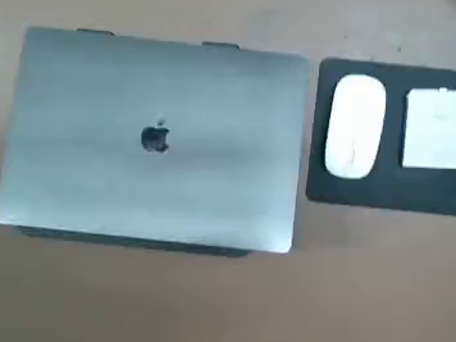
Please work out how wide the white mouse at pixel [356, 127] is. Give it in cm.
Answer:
6
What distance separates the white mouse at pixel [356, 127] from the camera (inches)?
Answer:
21
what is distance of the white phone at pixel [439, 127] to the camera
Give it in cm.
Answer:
55
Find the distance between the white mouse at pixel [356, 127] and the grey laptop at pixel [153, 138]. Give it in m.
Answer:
0.22
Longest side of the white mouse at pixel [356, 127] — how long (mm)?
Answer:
112
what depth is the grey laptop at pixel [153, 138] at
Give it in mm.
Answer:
514
